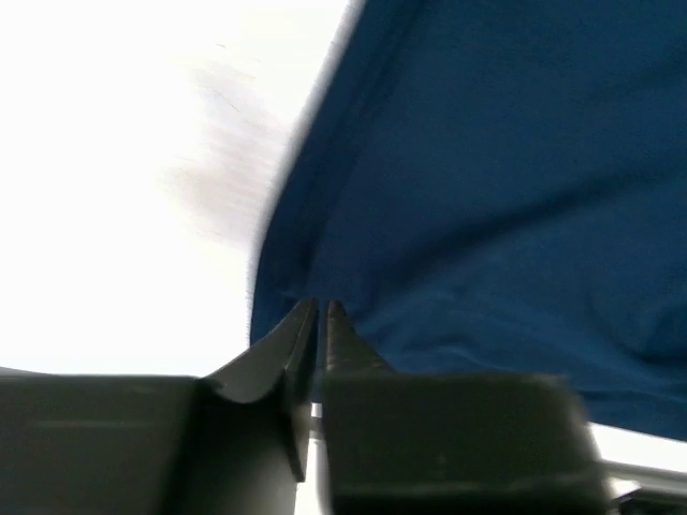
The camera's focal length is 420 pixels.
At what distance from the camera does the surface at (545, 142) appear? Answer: 0.15 metres.
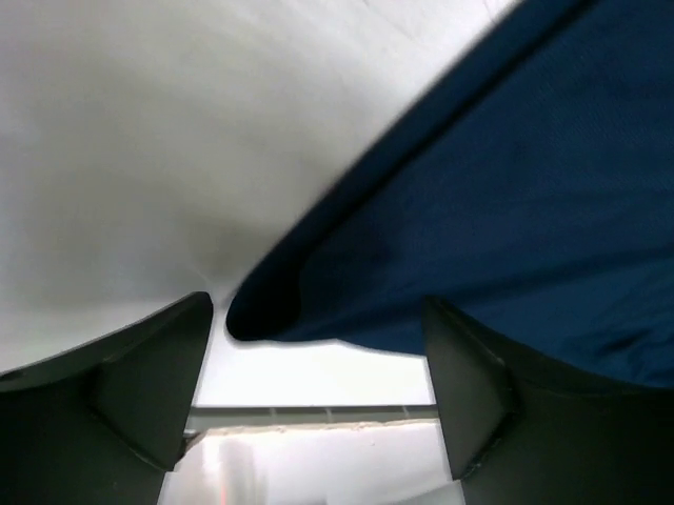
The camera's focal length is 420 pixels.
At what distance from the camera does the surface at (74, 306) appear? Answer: 0.14 metres.
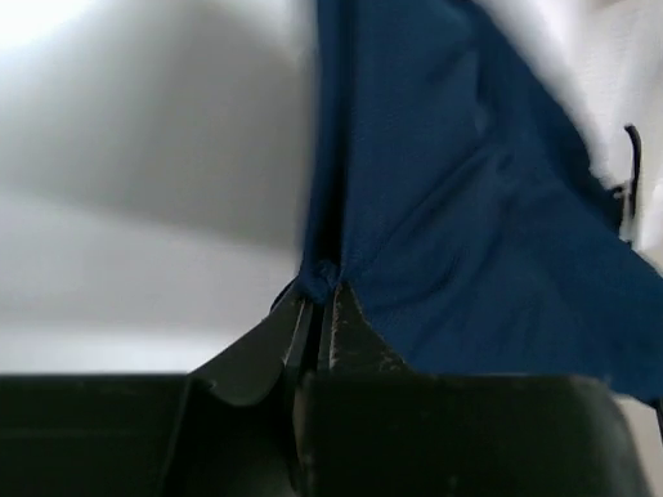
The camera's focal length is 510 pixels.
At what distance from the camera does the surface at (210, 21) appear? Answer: 0.39 metres.
